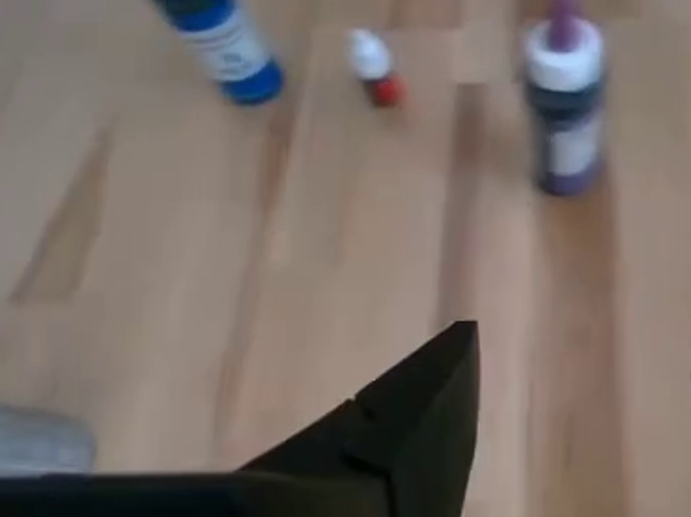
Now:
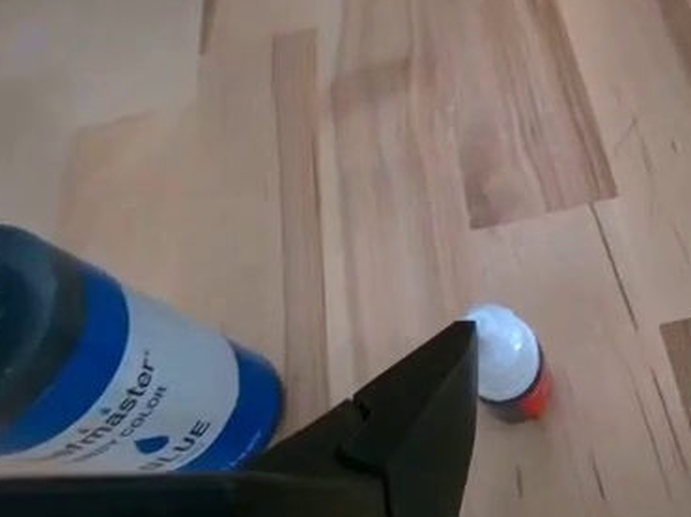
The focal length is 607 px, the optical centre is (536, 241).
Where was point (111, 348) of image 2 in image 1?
[229, 7]
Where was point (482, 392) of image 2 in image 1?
[361, 72]
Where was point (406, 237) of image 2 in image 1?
[356, 29]
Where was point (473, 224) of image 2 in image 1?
[389, 30]
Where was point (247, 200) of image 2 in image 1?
out of view
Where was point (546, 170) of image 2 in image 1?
[431, 13]
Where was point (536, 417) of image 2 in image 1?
[390, 108]
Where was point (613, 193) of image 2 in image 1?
[458, 29]
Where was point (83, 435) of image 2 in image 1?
[213, 37]
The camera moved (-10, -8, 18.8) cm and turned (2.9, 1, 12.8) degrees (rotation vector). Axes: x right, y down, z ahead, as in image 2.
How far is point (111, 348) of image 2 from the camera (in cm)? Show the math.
Same point in image 1: (229, 7)
Lens distortion: small
Without the rotation = (229, 7) rotated by (-2.9, -1, -12.8) degrees = (180, 113)
Disparity in y = 113 - 348 = -235 px
Pixels from centre = 113 - 241 = -128 px
Depth = (focal length · move down - pixels from centre · move ahead) / disparity = (607 · (-8) - (-128) · 18.8) / (-235) = (-4856 - (-2406.4)) / (-235) = -2449.6 / (-235) = 10.4 cm
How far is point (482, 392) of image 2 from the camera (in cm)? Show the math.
Same point in image 1: (361, 72)
Lens distortion: small
Without the rotation = (361, 72) rotated by (-2.9, -1, -12.8) degrees = (322, 147)
Disparity in y = 147 - 392 = -245 px
Pixels from centre = 147 - 241 = -94 px
Depth = (focal length · move down - pixels from centre · move ahead) / disparity = (607 · (-8) - (-94) · 18.8) / (-245) = (-4856 - (-1767.2)) / (-245) = -3088.8 / (-245) = 12.6 cm
